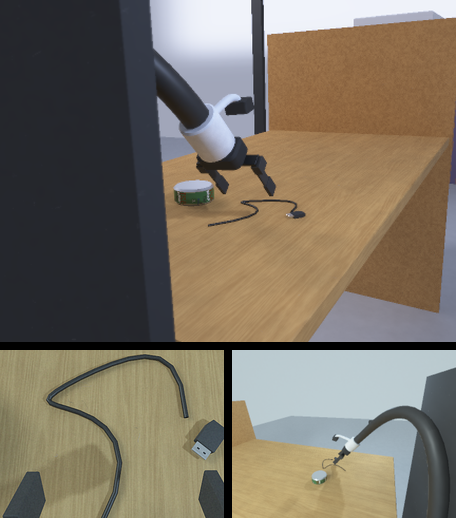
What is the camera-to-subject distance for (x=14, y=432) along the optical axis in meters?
0.195

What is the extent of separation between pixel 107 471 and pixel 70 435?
42 mm

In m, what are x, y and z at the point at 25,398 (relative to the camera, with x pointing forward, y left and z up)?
(0.202, 0.072, 0.029)

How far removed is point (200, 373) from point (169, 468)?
0.092m

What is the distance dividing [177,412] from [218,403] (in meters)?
0.039

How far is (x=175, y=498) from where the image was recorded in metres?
0.186

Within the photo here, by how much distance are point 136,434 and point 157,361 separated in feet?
0.236

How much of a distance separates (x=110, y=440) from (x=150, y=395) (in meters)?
0.053

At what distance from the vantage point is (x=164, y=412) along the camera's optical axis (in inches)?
7.97

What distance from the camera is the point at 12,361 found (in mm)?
209

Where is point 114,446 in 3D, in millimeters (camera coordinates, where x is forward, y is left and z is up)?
(191, -2, -10)

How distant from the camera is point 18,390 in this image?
0.203 meters

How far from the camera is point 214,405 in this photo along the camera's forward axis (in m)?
0.206

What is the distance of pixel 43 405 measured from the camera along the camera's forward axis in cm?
20.1

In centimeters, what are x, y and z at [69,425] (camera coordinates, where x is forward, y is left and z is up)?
(19.7, 3.5, 0.7)

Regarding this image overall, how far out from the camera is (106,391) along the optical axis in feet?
0.674

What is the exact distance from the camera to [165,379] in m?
0.210
